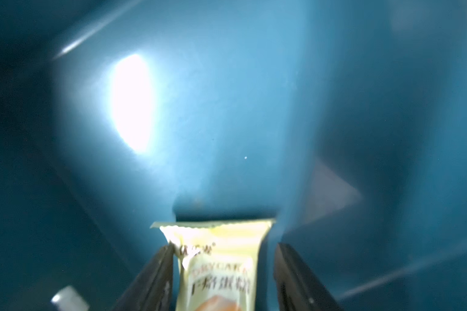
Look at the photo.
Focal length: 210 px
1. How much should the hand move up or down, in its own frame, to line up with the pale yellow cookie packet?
The TCP, moving up or down in the tool frame to center on the pale yellow cookie packet, needs to go 4 mm up.
